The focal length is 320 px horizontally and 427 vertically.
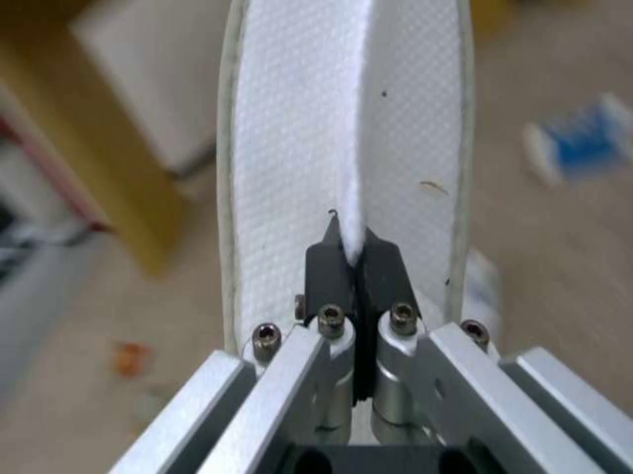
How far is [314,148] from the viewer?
16.3 centimetres

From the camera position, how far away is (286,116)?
0.165m

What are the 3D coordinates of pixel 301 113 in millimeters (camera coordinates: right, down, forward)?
(-8, -48, 165)

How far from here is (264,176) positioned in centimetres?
16.8

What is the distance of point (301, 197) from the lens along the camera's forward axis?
0.165 meters

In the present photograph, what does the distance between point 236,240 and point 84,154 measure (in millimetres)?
853

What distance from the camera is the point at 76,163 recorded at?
30.82 inches

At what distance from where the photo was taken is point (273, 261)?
16.3 cm

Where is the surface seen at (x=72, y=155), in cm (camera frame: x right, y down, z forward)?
(-60.6, -15.3, 77.6)

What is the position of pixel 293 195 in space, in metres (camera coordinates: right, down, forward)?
(-0.013, -0.017, 0.166)

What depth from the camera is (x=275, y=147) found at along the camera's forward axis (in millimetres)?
167

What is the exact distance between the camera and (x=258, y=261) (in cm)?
16.4

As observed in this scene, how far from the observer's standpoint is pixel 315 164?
163 mm

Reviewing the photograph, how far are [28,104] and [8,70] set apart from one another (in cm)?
5.8

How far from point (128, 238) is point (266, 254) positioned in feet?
2.937
